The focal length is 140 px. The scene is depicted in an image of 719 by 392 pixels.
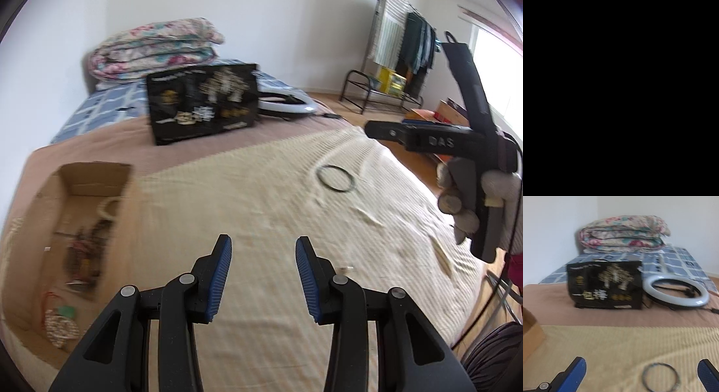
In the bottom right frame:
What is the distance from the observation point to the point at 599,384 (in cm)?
21.3

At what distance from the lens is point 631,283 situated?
0.37 meters

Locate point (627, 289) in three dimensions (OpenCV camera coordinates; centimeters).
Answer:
(1.7, -1.4, 38.1)

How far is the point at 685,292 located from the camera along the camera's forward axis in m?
0.46

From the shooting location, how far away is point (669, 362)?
240 millimetres

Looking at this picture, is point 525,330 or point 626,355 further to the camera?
point 525,330

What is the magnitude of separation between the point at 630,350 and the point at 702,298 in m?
0.29

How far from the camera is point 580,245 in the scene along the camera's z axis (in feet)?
3.91

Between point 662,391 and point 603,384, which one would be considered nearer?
point 662,391

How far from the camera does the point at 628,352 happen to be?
27.3 cm

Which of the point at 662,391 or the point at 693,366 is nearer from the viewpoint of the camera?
the point at 662,391

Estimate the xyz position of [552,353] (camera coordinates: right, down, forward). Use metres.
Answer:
(-0.179, 0.138, 0.282)

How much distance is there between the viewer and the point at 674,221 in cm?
126.3

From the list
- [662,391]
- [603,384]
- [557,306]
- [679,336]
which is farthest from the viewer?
[557,306]

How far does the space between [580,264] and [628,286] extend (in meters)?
0.16

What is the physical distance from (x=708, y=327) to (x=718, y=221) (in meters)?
1.50

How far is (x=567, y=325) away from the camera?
0.36 m

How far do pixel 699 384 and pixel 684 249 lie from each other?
1359mm

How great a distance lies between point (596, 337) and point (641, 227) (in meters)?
0.91

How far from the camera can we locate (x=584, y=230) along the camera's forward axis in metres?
1.04

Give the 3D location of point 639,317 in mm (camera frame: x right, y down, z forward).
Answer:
(53, 67, 379)

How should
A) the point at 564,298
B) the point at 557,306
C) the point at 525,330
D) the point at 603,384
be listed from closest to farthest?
the point at 603,384 → the point at 525,330 → the point at 557,306 → the point at 564,298

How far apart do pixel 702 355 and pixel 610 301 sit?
0.962ft
